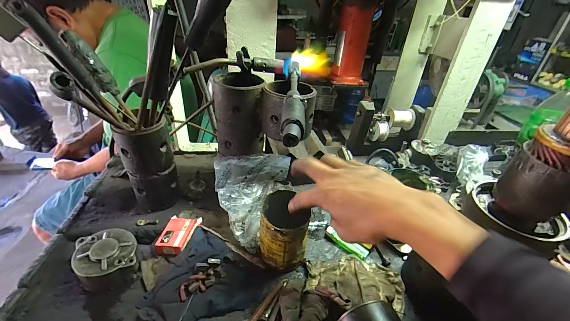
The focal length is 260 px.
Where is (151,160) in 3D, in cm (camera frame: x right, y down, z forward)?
(-22.1, 0.1, 43.2)

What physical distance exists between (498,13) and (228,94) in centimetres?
80.7

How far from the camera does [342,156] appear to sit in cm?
64.8

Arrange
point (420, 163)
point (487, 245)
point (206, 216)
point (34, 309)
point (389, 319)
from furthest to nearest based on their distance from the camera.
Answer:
point (420, 163) → point (206, 216) → point (34, 309) → point (389, 319) → point (487, 245)

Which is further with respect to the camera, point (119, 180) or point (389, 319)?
point (119, 180)

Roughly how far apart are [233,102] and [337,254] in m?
0.312

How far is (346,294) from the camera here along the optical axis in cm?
35.6

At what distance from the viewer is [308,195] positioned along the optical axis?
0.311 meters

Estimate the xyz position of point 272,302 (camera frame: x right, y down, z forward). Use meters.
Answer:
(-0.017, 0.195, 0.356)

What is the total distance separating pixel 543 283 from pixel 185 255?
394mm

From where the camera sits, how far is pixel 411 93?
118.0 cm

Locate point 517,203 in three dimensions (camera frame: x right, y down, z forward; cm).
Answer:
(21.6, 4.0, 24.2)

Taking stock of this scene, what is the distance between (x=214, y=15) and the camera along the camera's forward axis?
0.307 metres

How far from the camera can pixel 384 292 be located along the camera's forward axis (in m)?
0.362

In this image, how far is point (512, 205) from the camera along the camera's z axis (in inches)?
9.70

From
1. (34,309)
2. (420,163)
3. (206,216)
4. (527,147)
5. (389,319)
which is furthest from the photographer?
(420,163)

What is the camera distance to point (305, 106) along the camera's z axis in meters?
0.357

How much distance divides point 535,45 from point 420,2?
1.160 m

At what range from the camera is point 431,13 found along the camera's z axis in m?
0.978

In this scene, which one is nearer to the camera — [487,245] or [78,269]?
[487,245]

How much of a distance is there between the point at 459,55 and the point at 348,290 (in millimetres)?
778

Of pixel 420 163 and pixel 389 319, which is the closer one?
pixel 389 319

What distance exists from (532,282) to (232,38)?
70.7cm
